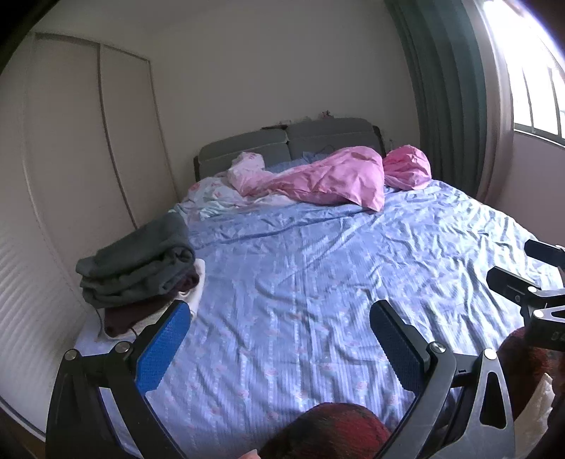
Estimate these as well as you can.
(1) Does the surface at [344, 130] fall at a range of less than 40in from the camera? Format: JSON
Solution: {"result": false}
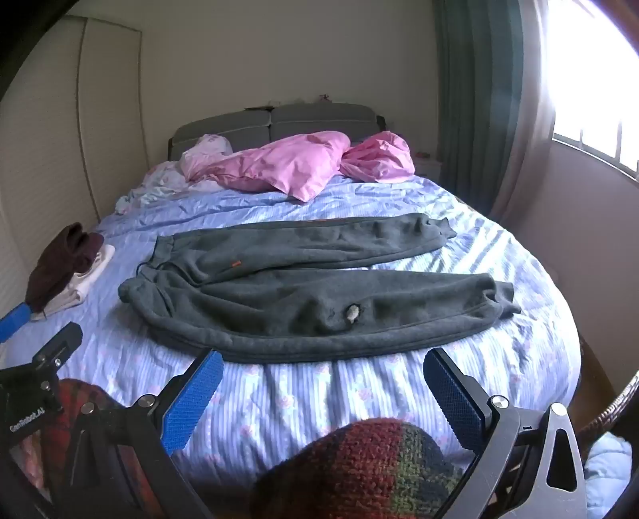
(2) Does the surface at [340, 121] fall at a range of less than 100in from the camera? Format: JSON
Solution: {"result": true}
